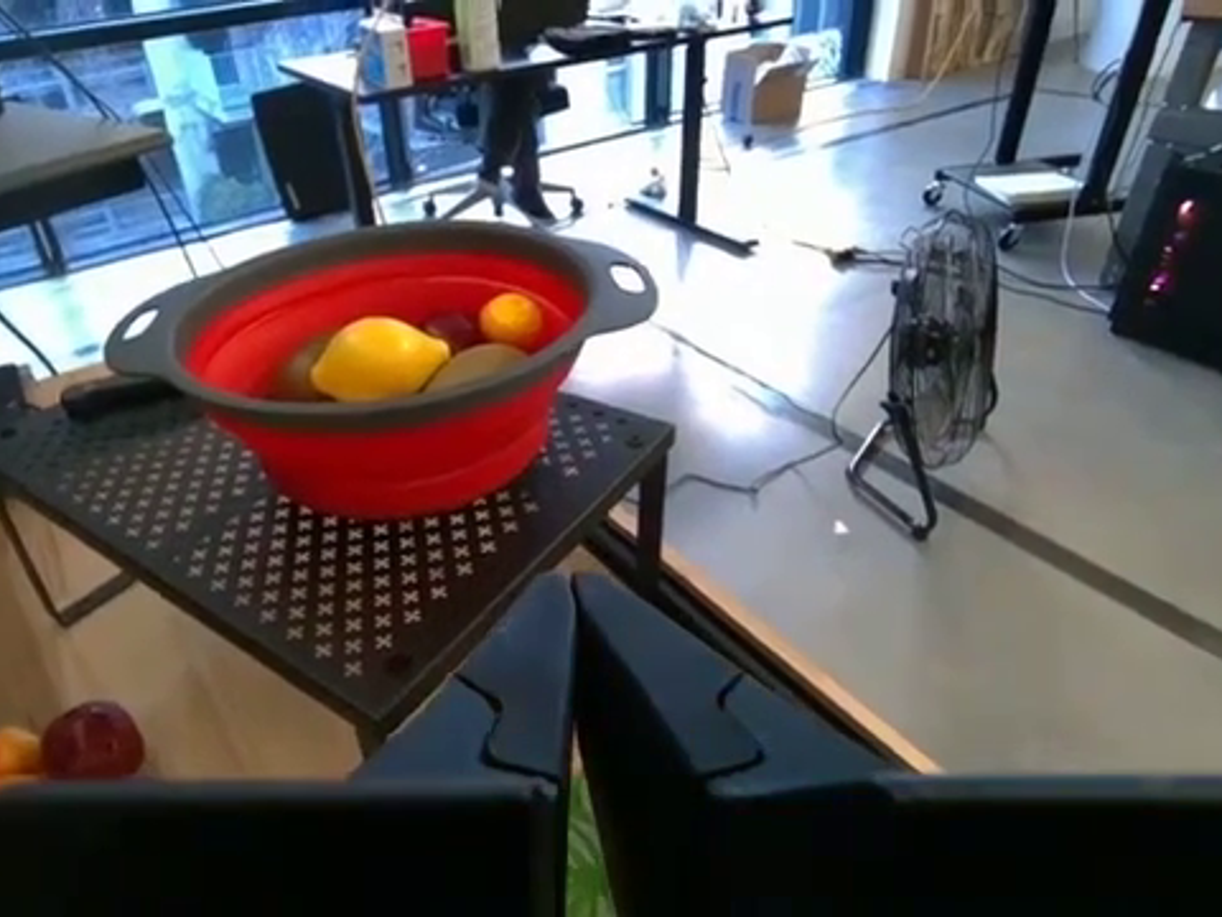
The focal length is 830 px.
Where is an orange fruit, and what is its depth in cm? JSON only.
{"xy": [8, 750], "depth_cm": 41.5}
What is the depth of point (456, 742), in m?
0.06
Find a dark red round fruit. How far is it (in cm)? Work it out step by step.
Location: (92, 747)
Endpoints: (42, 739), (143, 739)
Apparent size = 143 − 42 = 101 px
Real size ≈ 4.8 cm
Distance from the camera = focal length × real size / apparent size = 830 × 4.8 / 101 = 39.4 cm
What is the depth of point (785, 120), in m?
4.71
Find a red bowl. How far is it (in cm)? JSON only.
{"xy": [388, 459], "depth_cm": 31.8}
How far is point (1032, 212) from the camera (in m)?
2.97
